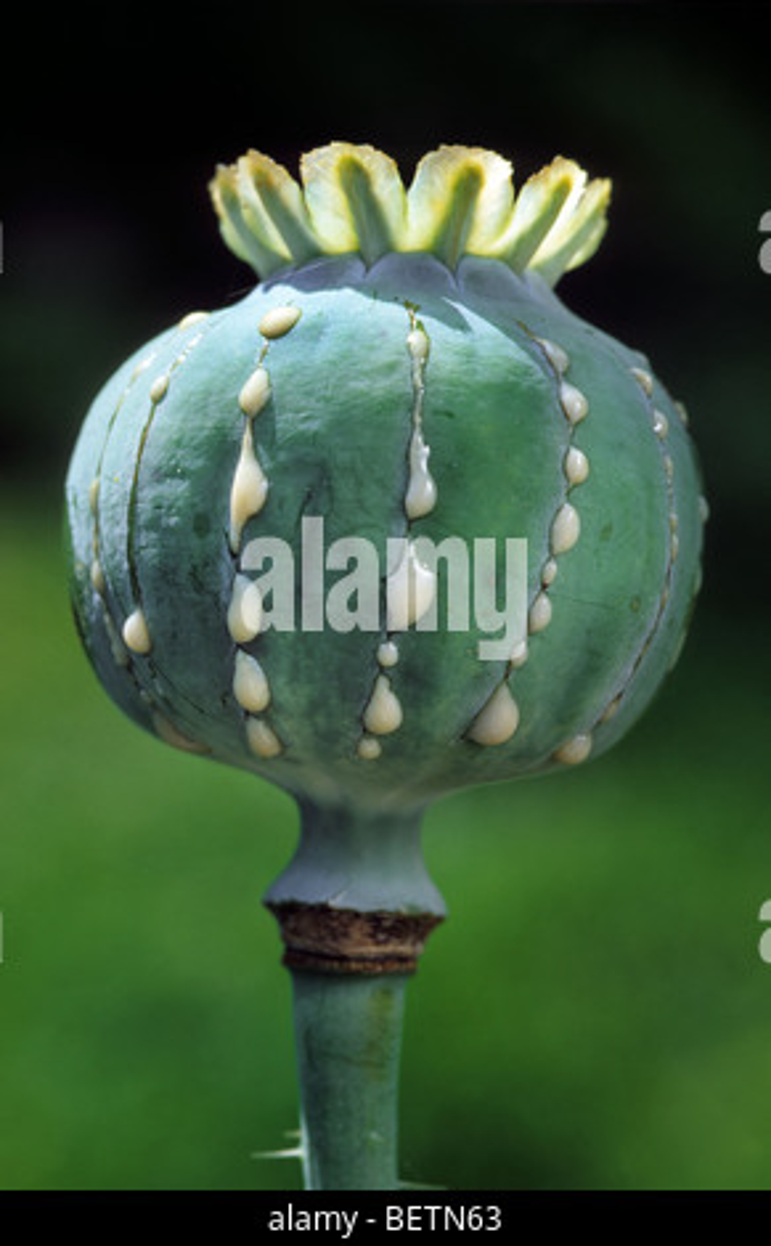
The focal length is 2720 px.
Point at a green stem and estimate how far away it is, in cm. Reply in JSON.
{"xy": [348, 1077], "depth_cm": 21.9}
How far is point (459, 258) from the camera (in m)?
0.22
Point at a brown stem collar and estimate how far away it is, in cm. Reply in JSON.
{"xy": [351, 939], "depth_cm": 22.1}
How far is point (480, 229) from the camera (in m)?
0.22
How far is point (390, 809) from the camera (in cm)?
22.5
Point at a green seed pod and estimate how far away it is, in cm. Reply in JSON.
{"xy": [385, 518], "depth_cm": 20.6}
